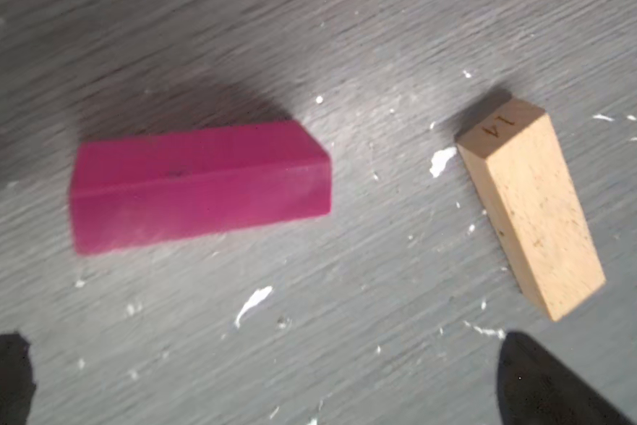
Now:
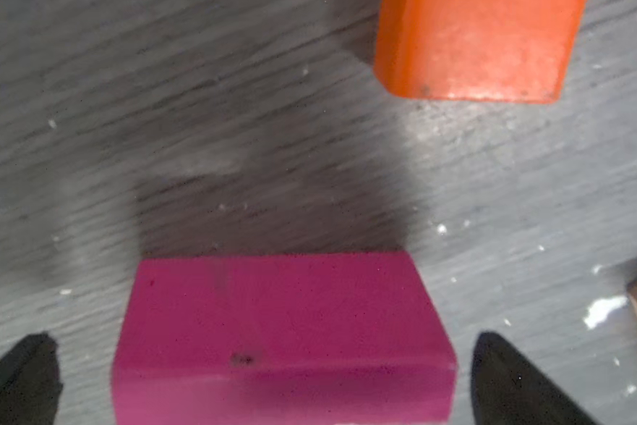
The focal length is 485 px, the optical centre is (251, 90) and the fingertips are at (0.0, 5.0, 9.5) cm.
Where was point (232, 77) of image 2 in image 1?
out of view
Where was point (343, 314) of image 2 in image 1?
[254, 150]
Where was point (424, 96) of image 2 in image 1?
out of view
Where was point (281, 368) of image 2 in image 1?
[204, 177]
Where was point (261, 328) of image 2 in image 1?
[186, 157]
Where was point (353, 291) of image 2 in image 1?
[259, 139]
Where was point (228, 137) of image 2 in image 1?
[149, 28]
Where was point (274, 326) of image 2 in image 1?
[196, 155]
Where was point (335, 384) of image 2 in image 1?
[246, 191]
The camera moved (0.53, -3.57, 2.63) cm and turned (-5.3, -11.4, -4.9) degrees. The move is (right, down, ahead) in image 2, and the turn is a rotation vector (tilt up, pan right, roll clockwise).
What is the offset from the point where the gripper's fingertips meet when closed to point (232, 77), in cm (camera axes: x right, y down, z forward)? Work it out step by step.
In image 1: out of view, so can't triangulate
Depth ≈ 9.2 cm
Right of the camera = (x − centre x) × depth / focal length = (232 − 251) × 9.2 / 485 = -0.4 cm
Down from the camera = (y − centre y) × depth / focal length = (77 − 90) × 9.2 / 485 = -0.2 cm
From the fingertips = (right, down, depth) − fingertips = (-0.4, -0.2, 9.2) − (0.0, 5.0, 9.5) = (-0.4, -5.2, -0.3) cm
If I closed now, would that point be between the fingertips? no
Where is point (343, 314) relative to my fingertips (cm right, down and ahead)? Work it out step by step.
In image 1: (254, 150)
Lens distortion: small
With the camera's turn undone = (254, 150) rotated by (5.3, 11.4, 4.9) degrees = (348, 110)
Disparity in y = 110 − 314 = -204 px
Pixels from centre = 110 − 90 = 20 px
Depth = (focal length × move down − pixels from centre × move ahead) / disparity = (485 × (-3.57) − 20 × 2.63) / (-204) = (-1731.45 − 52.6) / (-204) = -1784.05 / (-204) = 8.7 cm
Right of the camera ≈ 1.7 cm
Down from the camera ≈ 3.8 cm
From the fingertips = (right, down, depth) − fingertips = (1.7, 3.8, 8.7) − (0.0, 5.0, 9.5) = (1.7, -1.2, -0.8) cm
If I closed now, would that point be between the fingertips? maybe
